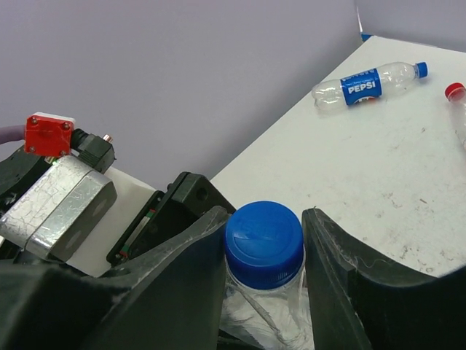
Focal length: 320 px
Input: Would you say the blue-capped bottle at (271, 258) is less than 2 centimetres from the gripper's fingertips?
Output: No.
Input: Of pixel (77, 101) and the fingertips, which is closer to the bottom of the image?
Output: The fingertips.
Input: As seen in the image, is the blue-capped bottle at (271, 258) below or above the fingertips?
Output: Below.
